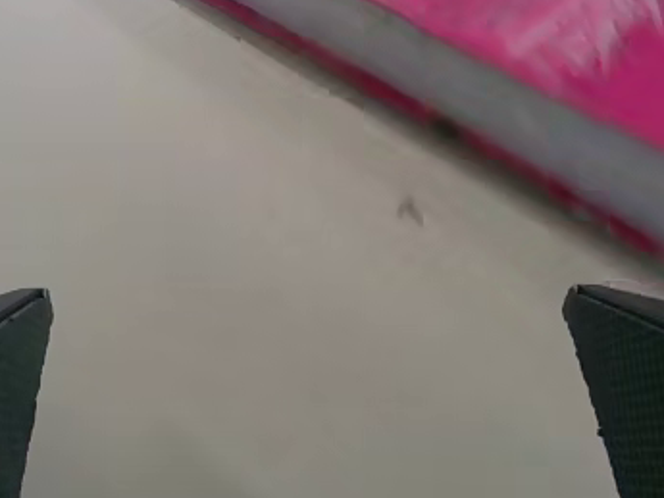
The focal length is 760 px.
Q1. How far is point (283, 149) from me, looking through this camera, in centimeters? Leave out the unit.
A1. 20.2

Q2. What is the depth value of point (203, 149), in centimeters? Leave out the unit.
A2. 19.1

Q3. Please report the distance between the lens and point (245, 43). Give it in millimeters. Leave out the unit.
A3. 234

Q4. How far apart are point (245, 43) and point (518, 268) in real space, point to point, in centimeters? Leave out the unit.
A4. 10.7

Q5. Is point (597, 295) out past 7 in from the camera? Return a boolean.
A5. False

